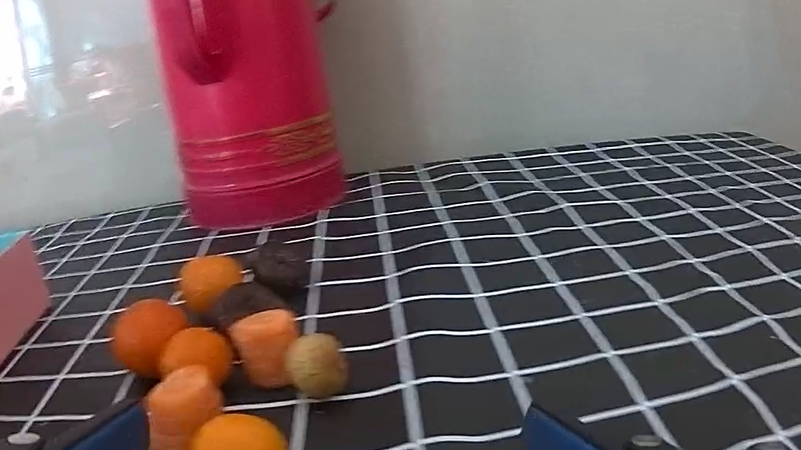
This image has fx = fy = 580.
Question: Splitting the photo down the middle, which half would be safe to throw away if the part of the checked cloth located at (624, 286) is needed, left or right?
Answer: Left.

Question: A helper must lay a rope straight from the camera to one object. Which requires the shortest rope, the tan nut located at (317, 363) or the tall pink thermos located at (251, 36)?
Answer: The tan nut.

